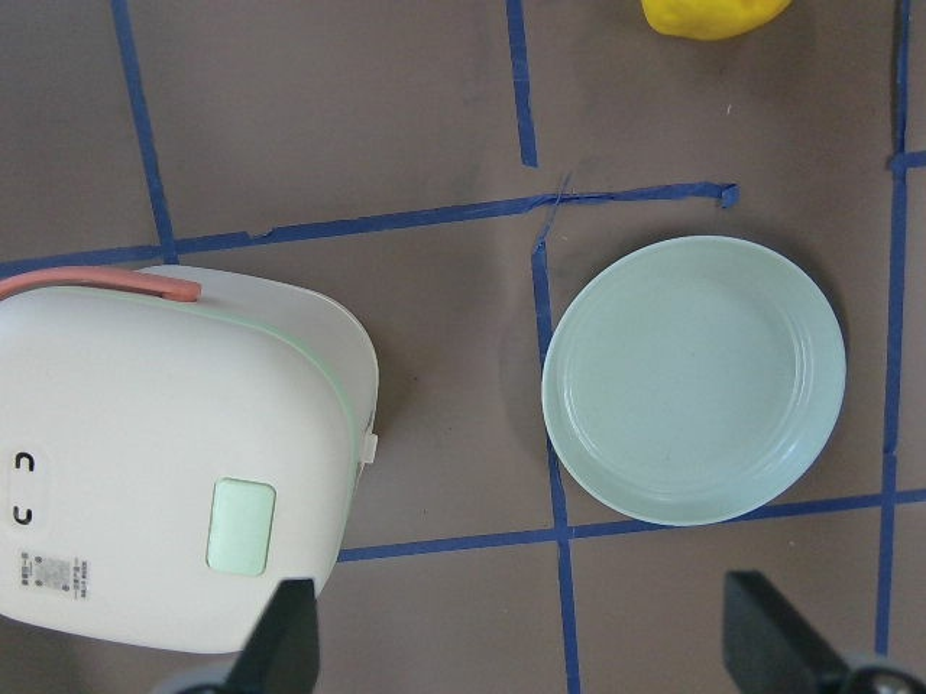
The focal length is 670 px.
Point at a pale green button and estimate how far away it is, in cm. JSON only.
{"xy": [242, 505], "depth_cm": 28.7}
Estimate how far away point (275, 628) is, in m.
0.124
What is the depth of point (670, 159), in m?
0.433
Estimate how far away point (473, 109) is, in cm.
42.7
